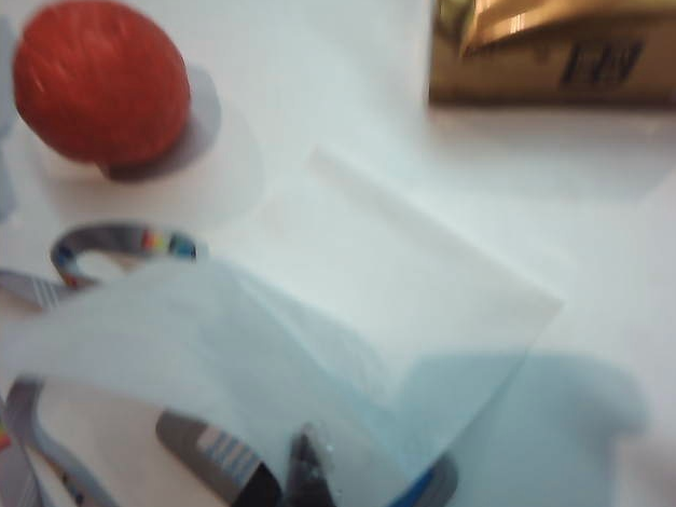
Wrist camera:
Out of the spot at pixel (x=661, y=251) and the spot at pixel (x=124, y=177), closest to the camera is the spot at pixel (x=661, y=251).
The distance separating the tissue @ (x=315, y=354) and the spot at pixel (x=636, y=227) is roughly 145 mm.
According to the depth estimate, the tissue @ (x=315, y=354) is 211 mm from the camera.
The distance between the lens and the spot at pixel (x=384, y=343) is 208 mm.
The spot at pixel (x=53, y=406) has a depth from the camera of 229 mm.
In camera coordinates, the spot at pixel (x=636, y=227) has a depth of 205 mm.
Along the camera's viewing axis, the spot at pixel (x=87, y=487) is 215 mm out.
